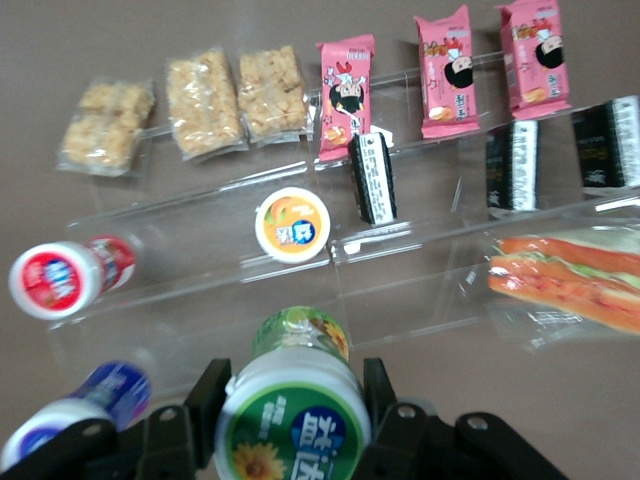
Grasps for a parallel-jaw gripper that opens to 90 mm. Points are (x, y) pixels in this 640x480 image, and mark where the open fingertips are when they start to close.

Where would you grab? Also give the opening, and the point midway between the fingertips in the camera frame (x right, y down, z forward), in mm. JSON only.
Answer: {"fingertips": [[251, 201], [338, 245]], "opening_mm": 78, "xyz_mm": [-23, -14, 311]}

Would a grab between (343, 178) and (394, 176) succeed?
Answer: Yes

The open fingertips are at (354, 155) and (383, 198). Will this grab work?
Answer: No

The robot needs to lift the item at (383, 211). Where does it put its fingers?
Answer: [[340, 186], [398, 175]]

